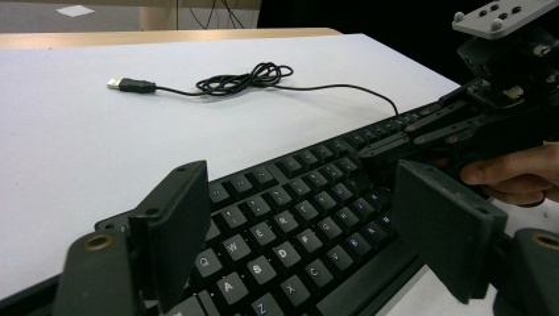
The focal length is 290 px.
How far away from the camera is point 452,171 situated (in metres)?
0.208

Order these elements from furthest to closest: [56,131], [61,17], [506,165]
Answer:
[61,17]
[56,131]
[506,165]

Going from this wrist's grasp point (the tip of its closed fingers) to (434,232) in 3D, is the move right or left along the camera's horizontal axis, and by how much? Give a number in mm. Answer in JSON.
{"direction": "right", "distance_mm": 33}

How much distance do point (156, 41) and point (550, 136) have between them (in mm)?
465

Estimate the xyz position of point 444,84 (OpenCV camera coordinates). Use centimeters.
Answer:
(30.3, -13.4, 52.0)

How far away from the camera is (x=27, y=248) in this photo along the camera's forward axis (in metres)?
0.160

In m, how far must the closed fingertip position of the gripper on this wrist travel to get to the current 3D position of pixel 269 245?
0.077

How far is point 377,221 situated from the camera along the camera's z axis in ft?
0.684

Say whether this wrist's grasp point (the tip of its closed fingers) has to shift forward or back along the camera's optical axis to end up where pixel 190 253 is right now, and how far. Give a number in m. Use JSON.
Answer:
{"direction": "back", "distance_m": 0.028}

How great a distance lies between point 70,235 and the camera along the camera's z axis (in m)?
0.171

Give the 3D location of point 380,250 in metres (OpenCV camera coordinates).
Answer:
(0.069, 0.064, 0.196)

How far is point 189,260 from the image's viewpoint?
0.084m

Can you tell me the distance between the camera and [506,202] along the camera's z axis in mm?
228

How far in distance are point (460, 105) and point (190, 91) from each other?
0.865ft

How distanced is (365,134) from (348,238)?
13.1 cm

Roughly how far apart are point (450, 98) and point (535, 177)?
3.32 inches

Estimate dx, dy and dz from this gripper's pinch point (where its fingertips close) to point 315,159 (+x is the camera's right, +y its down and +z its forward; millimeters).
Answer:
(21, -6, 125)

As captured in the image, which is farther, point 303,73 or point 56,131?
point 303,73

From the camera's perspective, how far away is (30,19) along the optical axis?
67.20 inches

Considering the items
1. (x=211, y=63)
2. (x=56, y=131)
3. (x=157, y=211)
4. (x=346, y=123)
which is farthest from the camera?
(x=211, y=63)

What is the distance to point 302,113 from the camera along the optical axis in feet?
1.104

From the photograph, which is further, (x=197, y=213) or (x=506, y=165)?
(x=506, y=165)

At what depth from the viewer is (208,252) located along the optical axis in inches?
6.29

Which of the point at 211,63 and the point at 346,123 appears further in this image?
the point at 211,63

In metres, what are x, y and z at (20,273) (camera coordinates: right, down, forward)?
(-0.137, 0.061, 0.150)

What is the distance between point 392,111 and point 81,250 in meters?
0.389

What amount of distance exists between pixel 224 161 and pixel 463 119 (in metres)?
0.198
